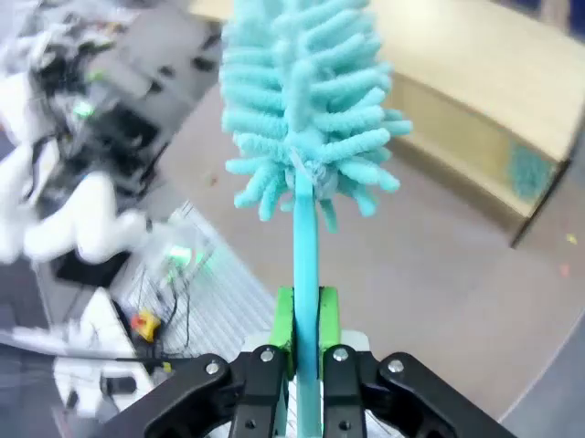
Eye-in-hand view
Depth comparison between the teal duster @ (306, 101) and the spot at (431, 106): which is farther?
spot at (431, 106)
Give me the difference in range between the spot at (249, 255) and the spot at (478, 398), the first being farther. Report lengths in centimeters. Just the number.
31.0
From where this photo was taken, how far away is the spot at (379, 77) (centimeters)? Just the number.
11.4
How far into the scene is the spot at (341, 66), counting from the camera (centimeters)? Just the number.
11.5
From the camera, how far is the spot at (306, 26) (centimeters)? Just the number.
11.0
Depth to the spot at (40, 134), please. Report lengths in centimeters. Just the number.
63.1
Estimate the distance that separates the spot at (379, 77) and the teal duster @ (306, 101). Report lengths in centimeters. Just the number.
3.1
